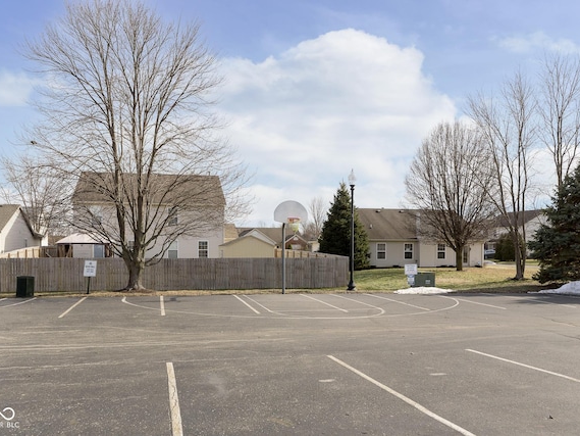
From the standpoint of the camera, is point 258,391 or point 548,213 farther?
point 548,213

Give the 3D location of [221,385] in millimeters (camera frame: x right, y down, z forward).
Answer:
(-964, 2365, 6667)

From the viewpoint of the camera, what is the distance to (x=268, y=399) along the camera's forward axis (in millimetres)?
6002

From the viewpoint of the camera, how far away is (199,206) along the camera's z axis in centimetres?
2288

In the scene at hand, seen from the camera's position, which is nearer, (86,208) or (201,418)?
(201,418)

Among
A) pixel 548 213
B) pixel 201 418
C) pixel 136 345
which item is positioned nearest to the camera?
pixel 201 418

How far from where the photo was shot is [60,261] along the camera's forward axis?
2414cm

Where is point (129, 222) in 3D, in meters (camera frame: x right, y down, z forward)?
(-7.96, 0.21, 23.56)

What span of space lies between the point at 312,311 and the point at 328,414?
10425 mm

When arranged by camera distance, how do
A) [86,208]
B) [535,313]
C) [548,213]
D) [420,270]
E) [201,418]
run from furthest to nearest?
[420,270] > [548,213] > [86,208] > [535,313] > [201,418]

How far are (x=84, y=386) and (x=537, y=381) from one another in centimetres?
661

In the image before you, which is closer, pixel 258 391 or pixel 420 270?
pixel 258 391

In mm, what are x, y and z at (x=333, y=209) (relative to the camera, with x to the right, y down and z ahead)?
(3922, -723, 41934)

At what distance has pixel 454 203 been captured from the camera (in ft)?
120

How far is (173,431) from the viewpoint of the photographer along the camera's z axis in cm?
493

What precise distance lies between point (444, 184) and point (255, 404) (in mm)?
33850

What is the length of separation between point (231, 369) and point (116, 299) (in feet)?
42.9

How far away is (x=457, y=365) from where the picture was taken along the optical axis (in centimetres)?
801

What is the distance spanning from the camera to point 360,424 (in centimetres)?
516

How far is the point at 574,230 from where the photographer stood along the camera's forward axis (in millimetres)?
25727

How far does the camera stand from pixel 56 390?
251 inches

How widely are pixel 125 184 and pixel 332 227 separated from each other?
22.6 m

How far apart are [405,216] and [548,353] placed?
37.8 metres
